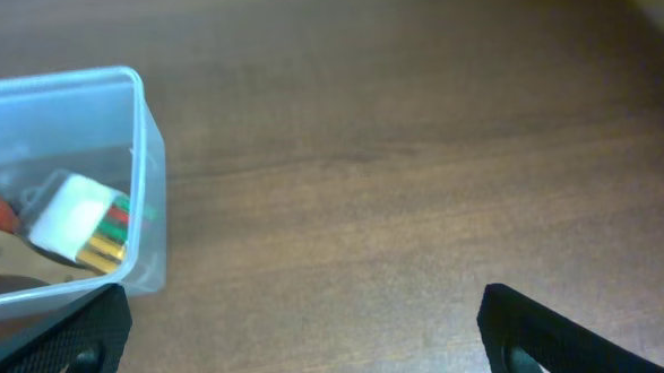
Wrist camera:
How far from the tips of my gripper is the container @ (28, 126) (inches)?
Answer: approx 14.5 inches
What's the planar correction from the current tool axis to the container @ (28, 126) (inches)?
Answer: 10.2 inches to the left, 1.4 inches down
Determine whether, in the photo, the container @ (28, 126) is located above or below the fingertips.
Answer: above
